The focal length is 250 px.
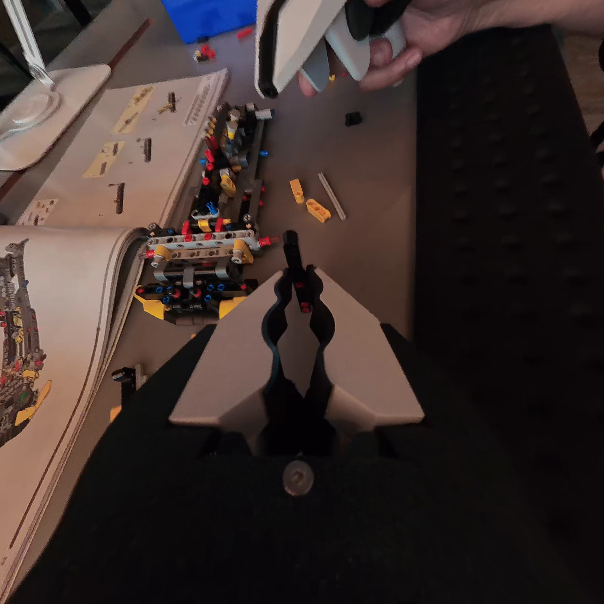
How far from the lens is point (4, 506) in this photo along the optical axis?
0.165 m

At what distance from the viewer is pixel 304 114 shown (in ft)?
0.869

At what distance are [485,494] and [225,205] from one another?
0.239 metres

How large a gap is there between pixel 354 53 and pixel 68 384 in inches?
11.52

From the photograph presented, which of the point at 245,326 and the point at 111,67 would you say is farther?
the point at 111,67

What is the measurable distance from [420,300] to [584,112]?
1.556 m

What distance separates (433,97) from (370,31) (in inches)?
3.80

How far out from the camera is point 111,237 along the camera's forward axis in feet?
0.661

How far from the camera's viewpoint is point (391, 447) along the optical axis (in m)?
0.059

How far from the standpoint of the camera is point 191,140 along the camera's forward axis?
0.281 metres

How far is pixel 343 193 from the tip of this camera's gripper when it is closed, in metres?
0.105

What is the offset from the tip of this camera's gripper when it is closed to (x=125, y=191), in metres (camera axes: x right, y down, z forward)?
(-0.184, -0.101, 0.111)

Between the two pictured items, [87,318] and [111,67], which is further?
[111,67]

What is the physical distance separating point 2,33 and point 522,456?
427.1cm

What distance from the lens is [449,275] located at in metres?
0.149

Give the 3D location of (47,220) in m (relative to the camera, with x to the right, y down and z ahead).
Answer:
(-0.269, -0.086, 0.268)

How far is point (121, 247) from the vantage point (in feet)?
0.645

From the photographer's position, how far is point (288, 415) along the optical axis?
15.5 centimetres

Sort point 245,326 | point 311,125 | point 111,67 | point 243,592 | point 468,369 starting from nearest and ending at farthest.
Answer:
1. point 243,592
2. point 245,326
3. point 468,369
4. point 311,125
5. point 111,67

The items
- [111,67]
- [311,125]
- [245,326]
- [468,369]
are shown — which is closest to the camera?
[245,326]

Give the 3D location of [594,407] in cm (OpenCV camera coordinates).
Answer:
(12.5, 4.5, 10.9)

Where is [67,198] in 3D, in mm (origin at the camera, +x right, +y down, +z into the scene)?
(-256, -113, 278)

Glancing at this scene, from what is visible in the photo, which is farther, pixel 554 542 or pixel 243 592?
pixel 554 542

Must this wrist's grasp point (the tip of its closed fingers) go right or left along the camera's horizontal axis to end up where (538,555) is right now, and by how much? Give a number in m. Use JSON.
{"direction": "right", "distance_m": 0.041}

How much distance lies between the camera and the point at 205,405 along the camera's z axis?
0.221ft

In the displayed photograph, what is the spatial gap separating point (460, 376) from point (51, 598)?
14.7cm

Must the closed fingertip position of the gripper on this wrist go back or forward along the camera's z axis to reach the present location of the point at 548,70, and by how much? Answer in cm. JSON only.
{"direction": "forward", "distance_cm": 3.3}
